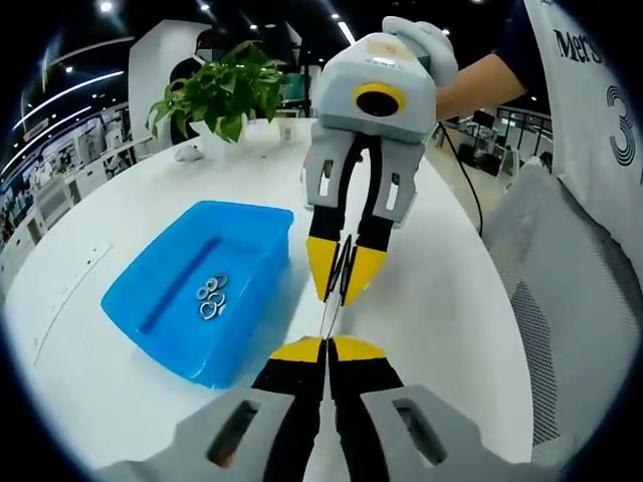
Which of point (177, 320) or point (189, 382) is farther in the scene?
point (177, 320)

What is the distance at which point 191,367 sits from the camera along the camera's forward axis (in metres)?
0.116

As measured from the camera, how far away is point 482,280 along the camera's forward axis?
20.4 cm

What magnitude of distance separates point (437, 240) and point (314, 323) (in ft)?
0.672

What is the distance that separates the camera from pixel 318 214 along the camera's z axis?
0.474 ft

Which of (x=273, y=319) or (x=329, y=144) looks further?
(x=273, y=319)

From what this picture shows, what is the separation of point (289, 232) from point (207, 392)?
7.96 inches

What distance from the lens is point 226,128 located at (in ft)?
1.341

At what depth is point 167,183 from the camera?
0.402 meters

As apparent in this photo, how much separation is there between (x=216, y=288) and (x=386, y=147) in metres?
0.190

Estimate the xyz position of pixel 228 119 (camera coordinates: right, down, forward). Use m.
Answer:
(-0.227, -0.289, 0.402)

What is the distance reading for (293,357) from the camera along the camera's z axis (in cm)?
8.6

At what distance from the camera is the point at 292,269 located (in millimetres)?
212

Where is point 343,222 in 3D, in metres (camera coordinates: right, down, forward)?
(0.013, -0.014, 0.148)

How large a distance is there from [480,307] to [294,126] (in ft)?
2.359

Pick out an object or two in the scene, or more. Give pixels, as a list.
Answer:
- mesh chair [562,331]

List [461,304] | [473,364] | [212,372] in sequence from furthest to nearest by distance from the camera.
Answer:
[461,304], [473,364], [212,372]

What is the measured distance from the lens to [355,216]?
301 mm
